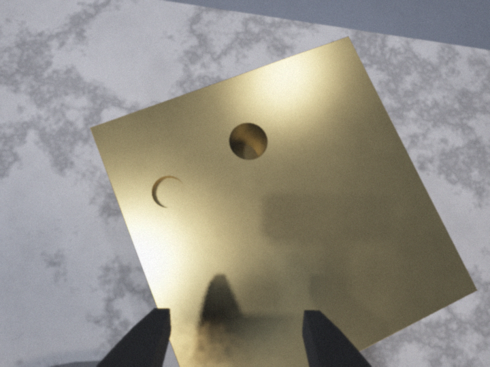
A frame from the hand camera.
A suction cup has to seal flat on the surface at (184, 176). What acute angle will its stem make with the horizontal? 90 deg
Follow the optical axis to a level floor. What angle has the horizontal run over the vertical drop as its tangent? 11 deg
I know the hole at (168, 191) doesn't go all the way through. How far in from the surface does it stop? 0.7 cm
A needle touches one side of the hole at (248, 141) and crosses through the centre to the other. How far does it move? 2.5 cm
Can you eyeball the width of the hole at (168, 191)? 2.0 cm
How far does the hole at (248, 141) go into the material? 4.7 cm
